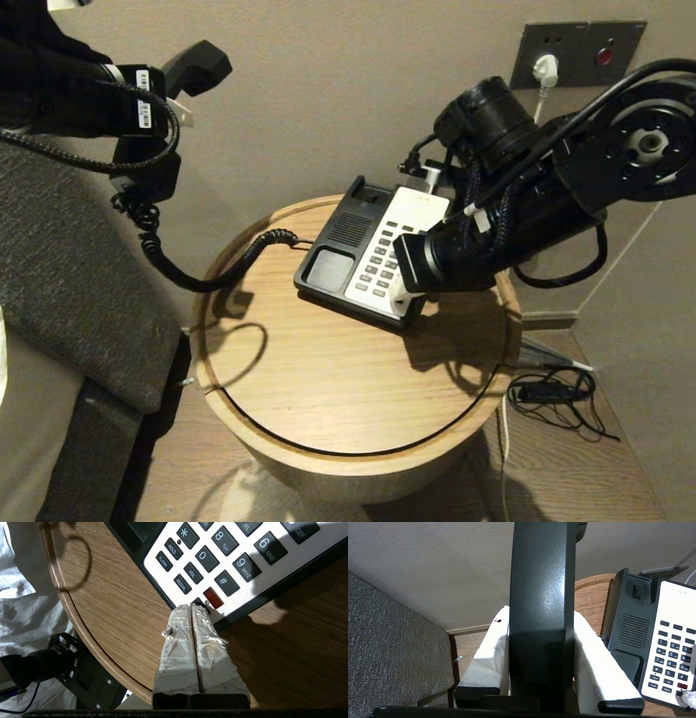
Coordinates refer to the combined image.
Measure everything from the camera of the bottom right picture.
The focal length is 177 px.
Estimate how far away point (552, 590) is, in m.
0.088
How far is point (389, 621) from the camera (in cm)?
41.5
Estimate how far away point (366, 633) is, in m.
0.341
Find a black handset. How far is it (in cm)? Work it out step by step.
Pixel: (542, 604)
Opposite edges: (510, 611), (573, 617)
Size in the image = sqrt((573 - 510)^2 + (617 - 611)^2) = 63 px
Actual size ≈ 3.3 cm
Depth = focal length * actual size / size in the image = 177 * 3.3 / 63 = 9.3 cm
